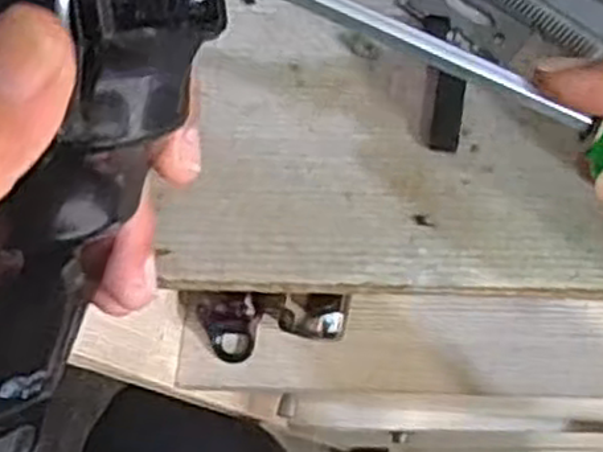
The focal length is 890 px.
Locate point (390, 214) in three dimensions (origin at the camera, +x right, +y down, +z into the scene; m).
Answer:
(0.026, -0.003, 0.258)

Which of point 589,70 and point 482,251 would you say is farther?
point 482,251

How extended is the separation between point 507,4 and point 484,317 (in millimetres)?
280

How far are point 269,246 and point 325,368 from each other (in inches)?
10.89

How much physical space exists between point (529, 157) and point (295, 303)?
0.269 metres

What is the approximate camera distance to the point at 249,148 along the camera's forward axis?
0.894 feet

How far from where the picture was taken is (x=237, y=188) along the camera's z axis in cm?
27.1

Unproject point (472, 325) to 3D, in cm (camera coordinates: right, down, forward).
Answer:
(10.0, 5.8, 51.5)

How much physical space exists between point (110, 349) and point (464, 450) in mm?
729

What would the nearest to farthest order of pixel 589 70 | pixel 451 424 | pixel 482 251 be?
pixel 589 70 → pixel 482 251 → pixel 451 424

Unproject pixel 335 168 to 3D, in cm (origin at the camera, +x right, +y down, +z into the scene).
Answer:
(1.0, -1.7, 26.5)

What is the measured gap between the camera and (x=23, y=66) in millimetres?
179

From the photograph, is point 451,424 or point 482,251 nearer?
point 482,251

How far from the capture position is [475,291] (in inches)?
9.84

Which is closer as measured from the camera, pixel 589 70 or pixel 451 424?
pixel 589 70

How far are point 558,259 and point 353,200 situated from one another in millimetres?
61

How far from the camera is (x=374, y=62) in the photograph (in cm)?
27.6

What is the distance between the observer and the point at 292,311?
0.509 m

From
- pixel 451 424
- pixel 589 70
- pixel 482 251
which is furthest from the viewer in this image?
pixel 451 424

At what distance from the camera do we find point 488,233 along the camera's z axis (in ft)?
0.820

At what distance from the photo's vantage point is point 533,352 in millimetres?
507

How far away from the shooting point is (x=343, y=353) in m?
0.527
